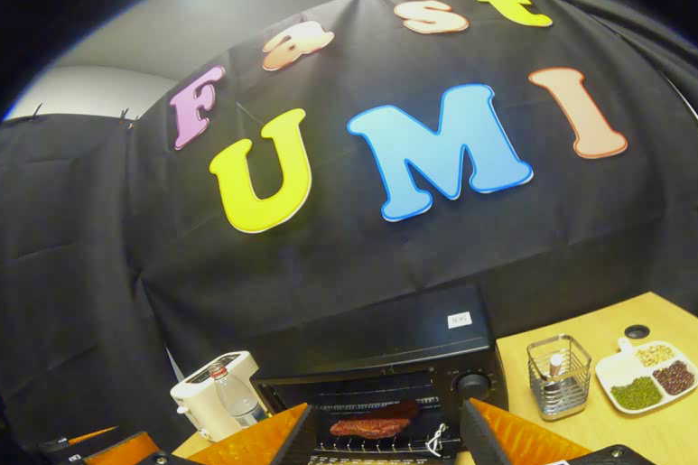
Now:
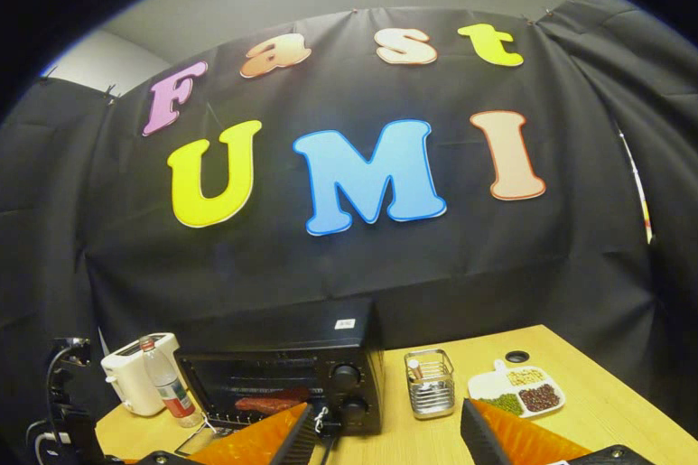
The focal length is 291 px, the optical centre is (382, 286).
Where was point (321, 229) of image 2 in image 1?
[398, 213]
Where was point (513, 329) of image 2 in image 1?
[623, 300]
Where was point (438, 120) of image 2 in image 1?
[496, 82]
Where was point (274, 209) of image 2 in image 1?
[341, 200]
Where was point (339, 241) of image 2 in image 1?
[421, 224]
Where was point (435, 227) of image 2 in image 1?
[525, 195]
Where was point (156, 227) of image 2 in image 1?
[213, 240]
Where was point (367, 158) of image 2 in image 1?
[433, 129]
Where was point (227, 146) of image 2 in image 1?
[272, 141]
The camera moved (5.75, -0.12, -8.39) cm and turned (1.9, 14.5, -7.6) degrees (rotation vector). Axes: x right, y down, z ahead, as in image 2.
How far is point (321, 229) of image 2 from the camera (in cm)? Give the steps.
Same point in image 1: (398, 213)
Lens distortion: too large to triangulate
Depth ≈ 68.5 cm
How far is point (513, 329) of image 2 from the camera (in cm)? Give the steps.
Same point in image 1: (623, 300)
Lens distortion: too large to triangulate
Depth ≈ 70.7 cm
